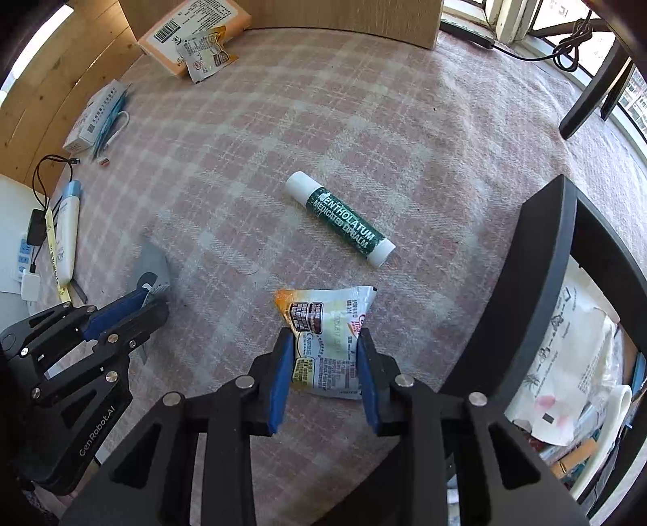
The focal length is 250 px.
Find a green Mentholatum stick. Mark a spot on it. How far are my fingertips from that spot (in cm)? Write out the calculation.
Where the fingertips would meet: at (326, 338), depth ≈ 12.9 cm
Green Mentholatum stick: at (302, 187), depth ≈ 13.5 cm
Forward = object depth − fingertip depth = 13.5 − 12.9 = 0.6 cm
Right of the fingertips ≈ -1.4 cm
Down from the fingertips ≈ -8.3 cm
Straight-line distance = √(forward² + right² + down²) = √(0.6² + (-1.4)² + (-8.3)²) = 8.4 cm
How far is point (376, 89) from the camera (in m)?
0.15
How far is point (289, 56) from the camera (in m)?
0.17
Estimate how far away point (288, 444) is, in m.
0.13
